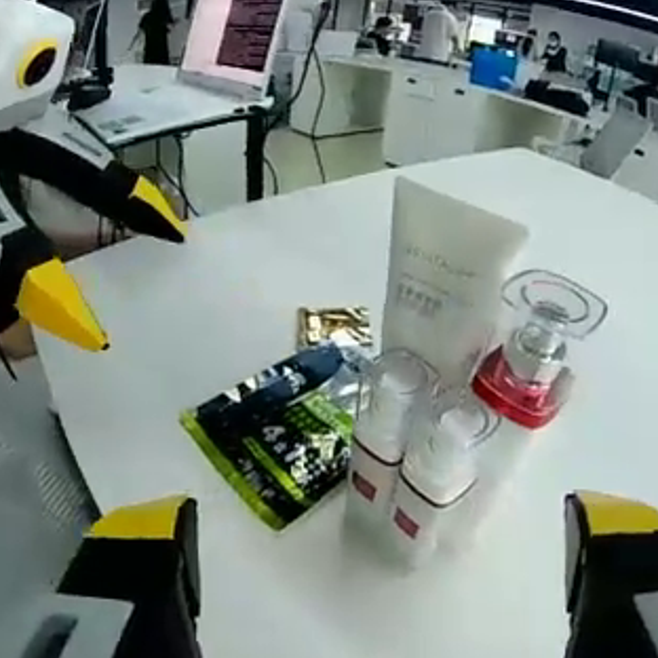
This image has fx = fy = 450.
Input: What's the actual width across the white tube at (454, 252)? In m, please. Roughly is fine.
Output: 0.05 m
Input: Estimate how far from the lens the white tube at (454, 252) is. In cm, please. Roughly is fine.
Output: 17 cm
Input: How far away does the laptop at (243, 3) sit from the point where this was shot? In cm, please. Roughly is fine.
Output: 59 cm
